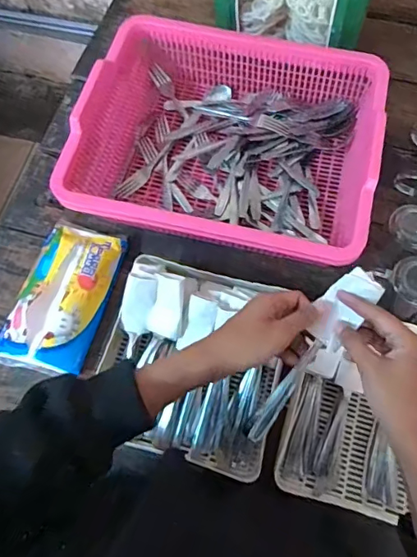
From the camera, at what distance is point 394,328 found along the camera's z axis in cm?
41.8

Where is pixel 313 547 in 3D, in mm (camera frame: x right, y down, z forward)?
(115, 282, 555)

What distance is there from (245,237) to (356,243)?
146mm

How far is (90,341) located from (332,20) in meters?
0.553

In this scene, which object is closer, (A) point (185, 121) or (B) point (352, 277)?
(B) point (352, 277)

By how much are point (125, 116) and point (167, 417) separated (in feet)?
1.377

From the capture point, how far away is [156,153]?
699 millimetres

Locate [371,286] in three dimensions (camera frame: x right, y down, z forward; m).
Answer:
(0.151, 0.006, 0.434)

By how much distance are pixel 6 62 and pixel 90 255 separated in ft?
4.401

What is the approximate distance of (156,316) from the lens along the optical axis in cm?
59.4

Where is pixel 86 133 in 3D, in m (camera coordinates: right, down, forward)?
(-0.158, -0.191, 0.621)

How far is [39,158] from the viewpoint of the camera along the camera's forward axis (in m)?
0.727

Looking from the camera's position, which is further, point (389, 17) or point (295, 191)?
point (389, 17)

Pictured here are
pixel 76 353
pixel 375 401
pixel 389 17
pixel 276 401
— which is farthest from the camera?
pixel 389 17

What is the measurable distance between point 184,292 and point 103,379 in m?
0.193

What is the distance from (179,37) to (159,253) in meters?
0.325

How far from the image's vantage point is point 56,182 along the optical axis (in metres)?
0.581

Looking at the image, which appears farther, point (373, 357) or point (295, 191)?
point (295, 191)

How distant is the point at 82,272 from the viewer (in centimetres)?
63.0

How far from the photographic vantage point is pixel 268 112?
684mm

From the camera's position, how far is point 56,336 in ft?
2.013

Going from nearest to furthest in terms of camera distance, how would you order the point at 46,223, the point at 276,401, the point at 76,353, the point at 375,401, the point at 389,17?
the point at 375,401
the point at 276,401
the point at 76,353
the point at 46,223
the point at 389,17

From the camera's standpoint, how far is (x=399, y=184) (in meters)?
0.651
